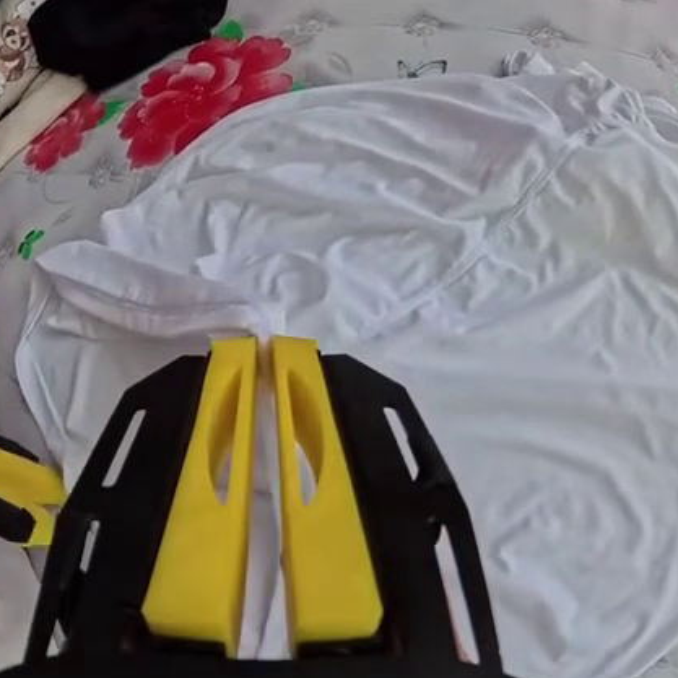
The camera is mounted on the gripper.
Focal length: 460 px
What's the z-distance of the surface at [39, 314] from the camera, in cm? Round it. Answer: approximately 36 cm
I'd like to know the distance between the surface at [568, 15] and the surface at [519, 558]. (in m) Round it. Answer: approximately 0.47 m
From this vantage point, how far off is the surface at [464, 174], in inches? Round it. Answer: approximately 12 in
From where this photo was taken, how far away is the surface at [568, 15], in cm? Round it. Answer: approximately 37 cm
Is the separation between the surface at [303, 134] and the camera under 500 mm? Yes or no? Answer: yes
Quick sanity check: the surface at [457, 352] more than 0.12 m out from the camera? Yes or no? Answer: yes
